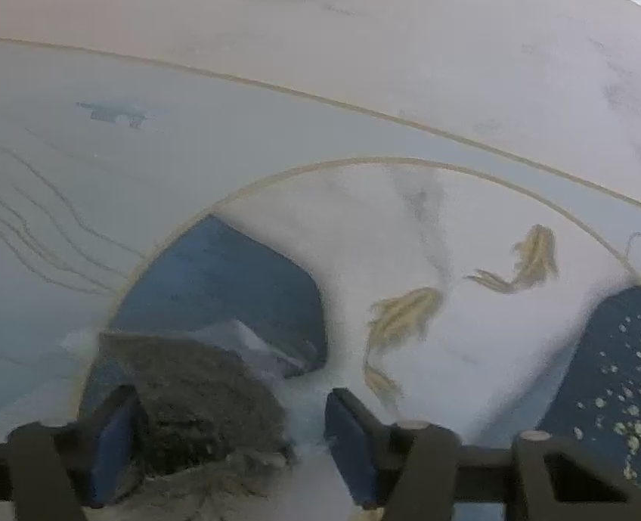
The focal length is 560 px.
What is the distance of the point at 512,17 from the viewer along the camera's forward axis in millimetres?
347

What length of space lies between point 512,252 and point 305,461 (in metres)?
0.12

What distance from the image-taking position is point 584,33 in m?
0.36

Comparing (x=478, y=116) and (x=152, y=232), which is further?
(x=478, y=116)

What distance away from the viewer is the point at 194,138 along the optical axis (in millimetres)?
232

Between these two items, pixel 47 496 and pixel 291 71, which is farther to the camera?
pixel 291 71

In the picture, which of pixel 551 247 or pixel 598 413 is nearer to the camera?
pixel 598 413

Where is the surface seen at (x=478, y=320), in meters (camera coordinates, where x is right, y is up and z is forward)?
(0.059, -0.022, 0.202)

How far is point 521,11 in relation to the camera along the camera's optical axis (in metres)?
0.36

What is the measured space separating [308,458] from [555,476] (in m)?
0.09

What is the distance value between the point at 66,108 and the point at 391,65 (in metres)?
0.17

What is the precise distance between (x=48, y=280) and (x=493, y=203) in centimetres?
18.3

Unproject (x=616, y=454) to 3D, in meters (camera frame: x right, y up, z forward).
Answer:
(0.112, -0.070, 0.179)

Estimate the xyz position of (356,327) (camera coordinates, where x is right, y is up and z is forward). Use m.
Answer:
(0.013, -0.023, 0.192)

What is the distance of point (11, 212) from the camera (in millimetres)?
195

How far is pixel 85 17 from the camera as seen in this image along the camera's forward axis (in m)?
0.28

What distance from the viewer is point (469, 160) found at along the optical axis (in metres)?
0.25

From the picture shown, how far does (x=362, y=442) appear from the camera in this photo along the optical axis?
0.347 feet

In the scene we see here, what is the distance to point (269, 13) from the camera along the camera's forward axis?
0.980 feet

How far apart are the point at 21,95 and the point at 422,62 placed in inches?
8.21

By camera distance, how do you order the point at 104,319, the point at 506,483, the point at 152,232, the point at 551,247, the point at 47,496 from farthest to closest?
the point at 551,247
the point at 152,232
the point at 104,319
the point at 506,483
the point at 47,496

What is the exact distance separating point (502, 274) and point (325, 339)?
80mm

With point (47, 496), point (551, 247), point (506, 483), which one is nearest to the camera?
point (47, 496)
